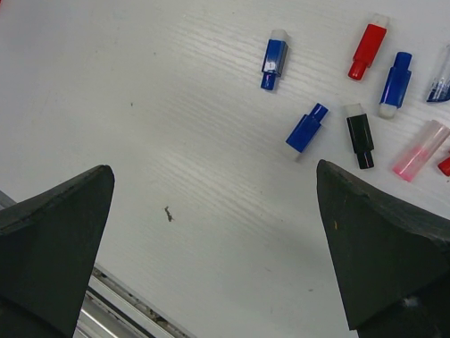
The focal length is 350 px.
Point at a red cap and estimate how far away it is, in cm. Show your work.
Location: (368, 50)
Edge pixels: (354, 79), (382, 16)
Apparent size = sqrt((382 - 354)**2 + (79 - 16)**2) = 69 px
Real size ~ 4.4 cm
Distance = focal length * real size / apparent size = 350 * 4.4 / 69 = 22.3 cm
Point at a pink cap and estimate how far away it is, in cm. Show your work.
Location: (420, 150)
Edge pixels: (398, 176), (442, 123)
Apparent size = sqrt((442 - 398)**2 + (176 - 123)**2) = 69 px
Real size ~ 3.9 cm
Distance = focal length * real size / apparent size = 350 * 3.9 / 69 = 19.8 cm
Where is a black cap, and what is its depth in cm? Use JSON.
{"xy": [359, 139], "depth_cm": 21.3}
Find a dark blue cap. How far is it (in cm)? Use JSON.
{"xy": [273, 58], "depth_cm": 23.4}
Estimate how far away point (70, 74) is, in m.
0.308
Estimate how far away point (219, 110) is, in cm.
25.9
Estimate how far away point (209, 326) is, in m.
0.255
